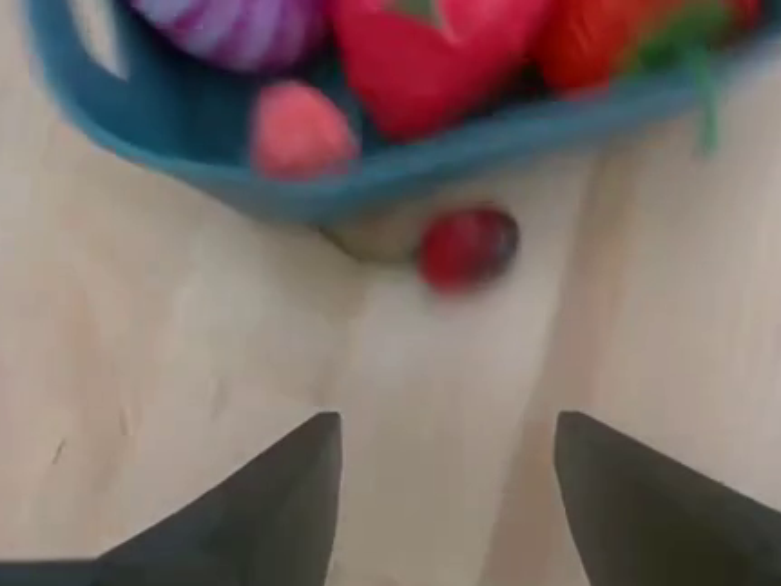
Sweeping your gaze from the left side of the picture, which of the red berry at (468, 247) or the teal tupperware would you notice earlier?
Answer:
the teal tupperware
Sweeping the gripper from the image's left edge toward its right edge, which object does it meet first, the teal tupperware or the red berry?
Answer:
the teal tupperware
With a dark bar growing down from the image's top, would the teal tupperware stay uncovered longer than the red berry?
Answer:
no
